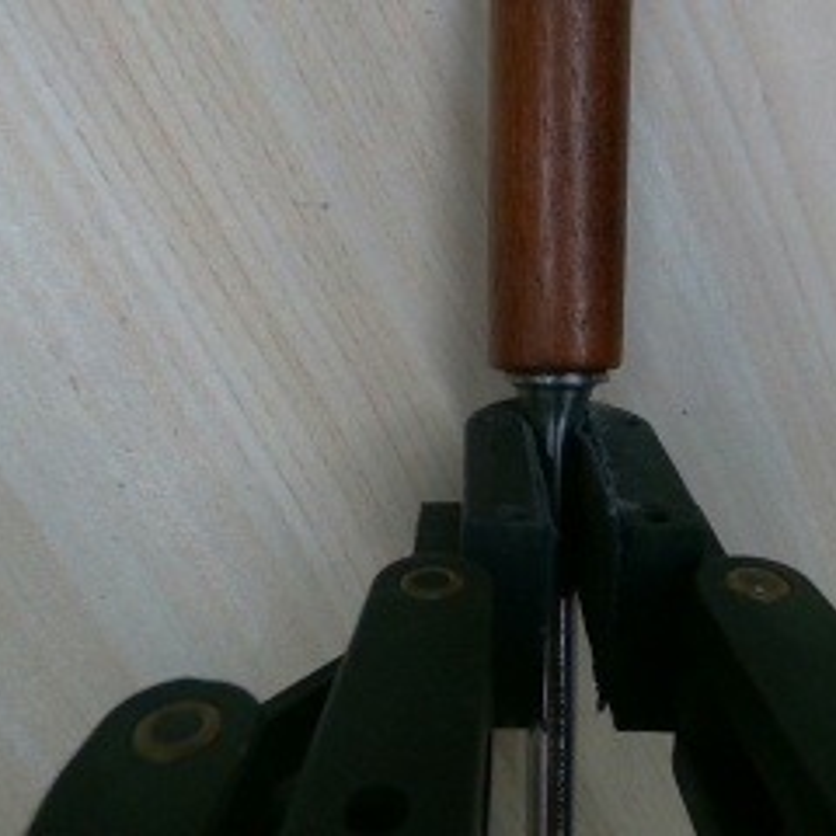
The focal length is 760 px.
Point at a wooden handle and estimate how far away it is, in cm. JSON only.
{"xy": [562, 40], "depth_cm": 7.6}
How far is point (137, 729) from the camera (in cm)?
5.7
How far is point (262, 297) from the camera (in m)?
0.104
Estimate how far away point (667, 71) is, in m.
0.109
